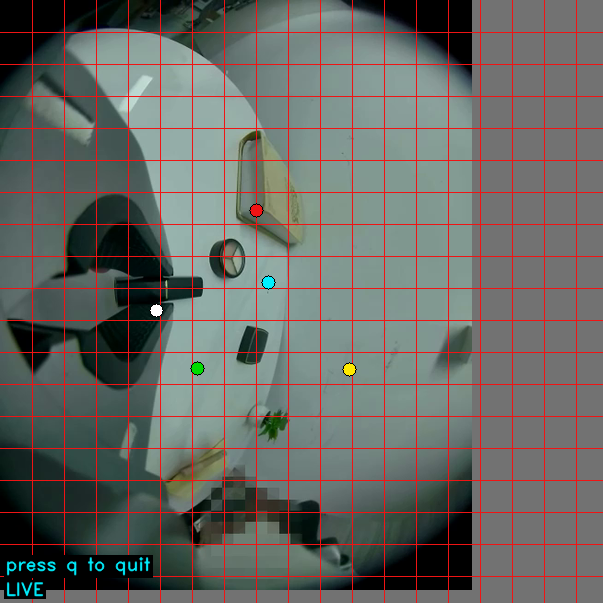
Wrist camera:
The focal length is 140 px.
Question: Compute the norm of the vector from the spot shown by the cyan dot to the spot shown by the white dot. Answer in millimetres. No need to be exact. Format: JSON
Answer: {"estimate_mm": 244}

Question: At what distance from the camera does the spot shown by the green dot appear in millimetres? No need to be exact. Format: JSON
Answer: {"estimate_mm": 164}

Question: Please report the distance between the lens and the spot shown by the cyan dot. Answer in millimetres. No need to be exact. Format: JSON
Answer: {"estimate_mm": 296}

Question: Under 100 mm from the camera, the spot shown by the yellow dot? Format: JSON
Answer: {"estimate": false}

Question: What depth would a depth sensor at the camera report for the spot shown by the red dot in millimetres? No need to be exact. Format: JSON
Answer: {"estimate_mm": 176}

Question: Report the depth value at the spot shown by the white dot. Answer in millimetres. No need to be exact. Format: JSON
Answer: {"estimate_mm": 89}

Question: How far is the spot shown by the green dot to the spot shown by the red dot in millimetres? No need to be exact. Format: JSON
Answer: {"estimate_mm": 226}

